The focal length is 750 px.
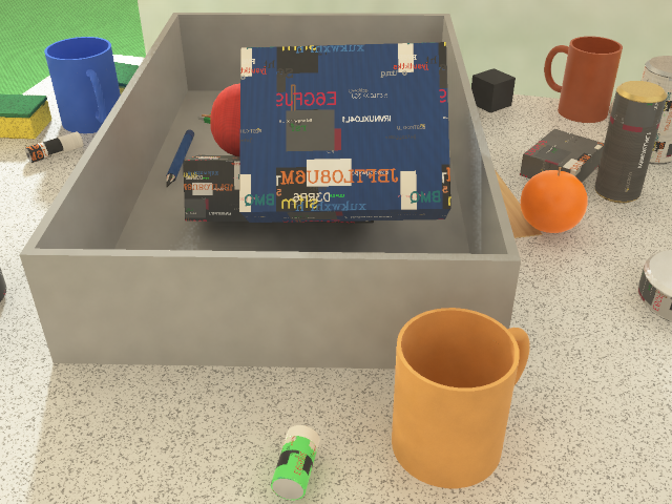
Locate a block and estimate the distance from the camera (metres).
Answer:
(492, 89), 1.065 metres

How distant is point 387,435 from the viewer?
23.72 inches

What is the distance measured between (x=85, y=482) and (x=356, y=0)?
3.373 ft

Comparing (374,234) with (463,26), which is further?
(463,26)

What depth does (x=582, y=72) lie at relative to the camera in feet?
3.351

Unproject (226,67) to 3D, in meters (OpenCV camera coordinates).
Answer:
(-0.165, -0.277, 1.126)

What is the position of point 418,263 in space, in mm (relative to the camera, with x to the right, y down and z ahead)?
(65, 9, 595)

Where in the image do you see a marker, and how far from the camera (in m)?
(180, 156), 0.953 m

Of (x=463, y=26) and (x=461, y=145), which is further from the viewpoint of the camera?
(x=463, y=26)

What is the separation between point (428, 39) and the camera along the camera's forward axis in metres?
1.092

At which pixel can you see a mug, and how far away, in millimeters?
(449,418), 517 millimeters

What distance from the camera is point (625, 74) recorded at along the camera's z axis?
1.301m

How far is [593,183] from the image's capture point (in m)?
0.922

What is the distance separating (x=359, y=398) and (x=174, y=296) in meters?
0.177

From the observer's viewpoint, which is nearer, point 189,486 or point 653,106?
point 189,486

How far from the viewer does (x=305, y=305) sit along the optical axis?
0.623m

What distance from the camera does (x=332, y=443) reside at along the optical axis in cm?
59.6

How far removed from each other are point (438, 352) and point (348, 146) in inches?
8.99

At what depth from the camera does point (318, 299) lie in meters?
0.620

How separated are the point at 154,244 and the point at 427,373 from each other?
0.361 metres
